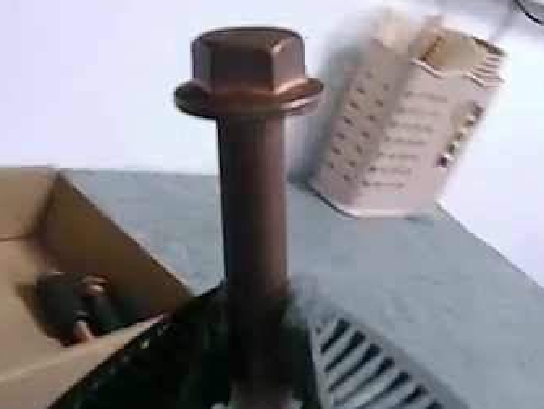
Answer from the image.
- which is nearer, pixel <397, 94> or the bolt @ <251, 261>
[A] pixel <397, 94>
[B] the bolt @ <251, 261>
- B
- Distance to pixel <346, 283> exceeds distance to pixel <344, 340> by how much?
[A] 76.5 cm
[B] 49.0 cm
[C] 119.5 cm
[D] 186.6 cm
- B
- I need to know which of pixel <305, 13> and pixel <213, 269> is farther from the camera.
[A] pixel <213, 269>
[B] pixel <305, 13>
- B
